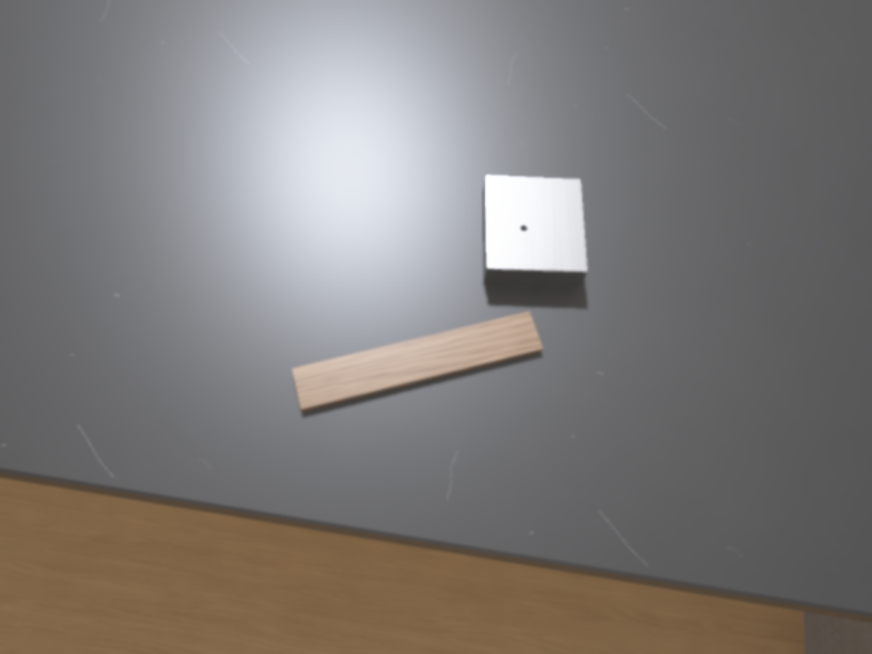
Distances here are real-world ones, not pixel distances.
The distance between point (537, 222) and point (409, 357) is 119 mm.
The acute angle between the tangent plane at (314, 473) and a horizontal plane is 0°.
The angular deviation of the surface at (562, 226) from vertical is 90°.
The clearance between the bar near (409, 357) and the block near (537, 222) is 21 mm.
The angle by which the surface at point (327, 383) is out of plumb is 90°.
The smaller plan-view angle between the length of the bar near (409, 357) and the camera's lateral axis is 16°.
